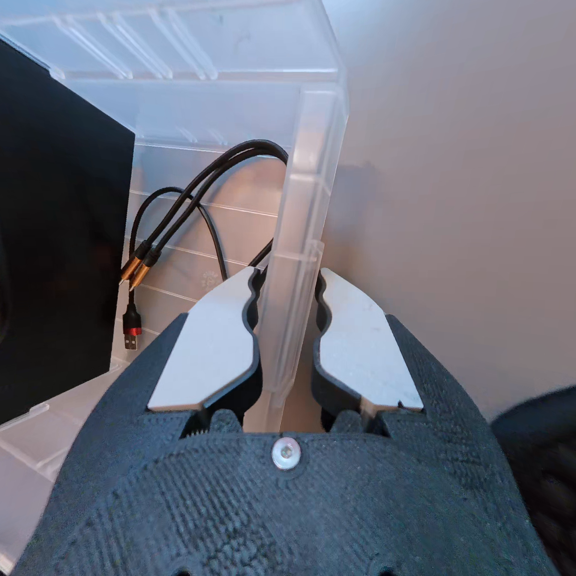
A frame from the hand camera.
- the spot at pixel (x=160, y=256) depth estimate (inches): 7
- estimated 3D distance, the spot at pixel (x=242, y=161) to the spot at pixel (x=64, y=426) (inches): 8
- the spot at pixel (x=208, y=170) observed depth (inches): 6
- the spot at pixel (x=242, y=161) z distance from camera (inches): 6
